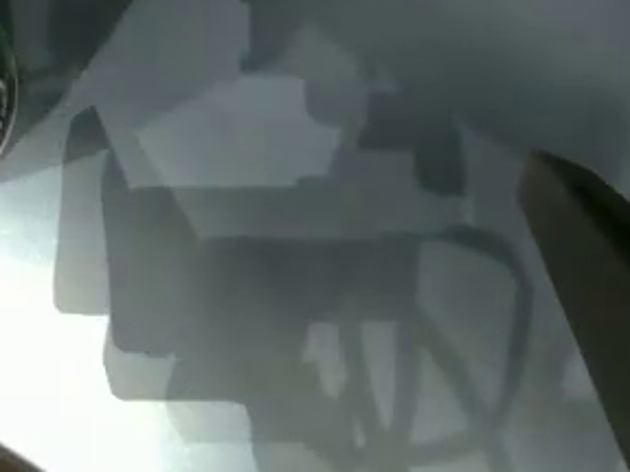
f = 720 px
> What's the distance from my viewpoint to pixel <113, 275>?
19.5 cm
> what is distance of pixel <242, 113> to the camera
20.4 cm
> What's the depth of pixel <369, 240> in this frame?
20.3 cm
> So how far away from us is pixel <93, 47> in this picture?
19.9 cm
